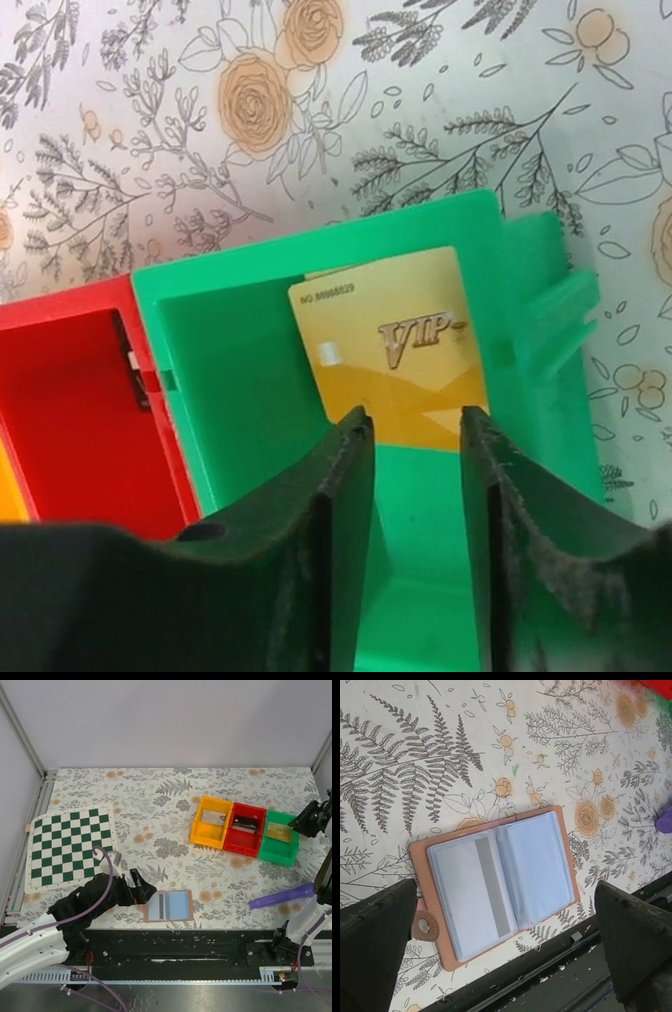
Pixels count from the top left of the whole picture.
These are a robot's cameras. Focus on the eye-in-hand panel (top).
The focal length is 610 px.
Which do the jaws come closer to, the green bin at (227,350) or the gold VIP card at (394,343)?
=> gold VIP card
